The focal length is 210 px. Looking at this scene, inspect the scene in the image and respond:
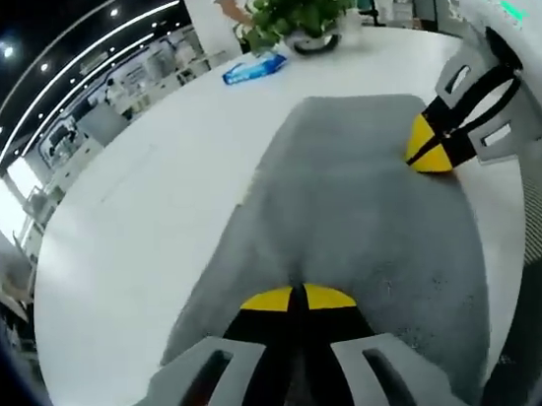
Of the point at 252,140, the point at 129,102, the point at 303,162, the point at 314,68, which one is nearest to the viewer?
the point at 303,162

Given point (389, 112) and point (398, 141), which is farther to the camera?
point (389, 112)

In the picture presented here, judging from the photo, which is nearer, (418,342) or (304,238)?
(418,342)

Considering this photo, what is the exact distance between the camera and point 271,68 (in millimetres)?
460

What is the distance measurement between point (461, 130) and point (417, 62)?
0.438m

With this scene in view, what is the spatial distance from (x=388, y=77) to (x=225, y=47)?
3.153 metres

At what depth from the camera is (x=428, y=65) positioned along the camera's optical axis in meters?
0.305

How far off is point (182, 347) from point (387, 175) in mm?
204

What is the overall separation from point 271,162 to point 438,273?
173 millimetres

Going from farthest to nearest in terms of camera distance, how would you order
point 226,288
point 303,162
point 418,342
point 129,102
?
point 129,102
point 303,162
point 226,288
point 418,342

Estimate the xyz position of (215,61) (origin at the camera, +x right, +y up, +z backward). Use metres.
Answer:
(-0.982, 2.292, -2.785)

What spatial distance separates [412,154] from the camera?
0.456ft

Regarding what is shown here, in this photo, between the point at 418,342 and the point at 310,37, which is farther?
the point at 310,37

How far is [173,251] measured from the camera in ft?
0.587

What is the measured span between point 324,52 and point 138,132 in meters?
0.648

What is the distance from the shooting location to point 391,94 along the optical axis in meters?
0.240

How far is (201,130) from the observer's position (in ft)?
1.126

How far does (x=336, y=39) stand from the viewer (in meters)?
0.464

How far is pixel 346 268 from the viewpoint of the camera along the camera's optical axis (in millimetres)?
117

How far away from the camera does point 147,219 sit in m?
0.228

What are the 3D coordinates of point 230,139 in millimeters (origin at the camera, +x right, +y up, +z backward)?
(-58, 88, -280)

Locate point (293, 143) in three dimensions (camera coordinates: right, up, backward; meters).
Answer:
(0.023, 0.062, -0.212)

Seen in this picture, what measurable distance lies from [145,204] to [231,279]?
0.193 metres
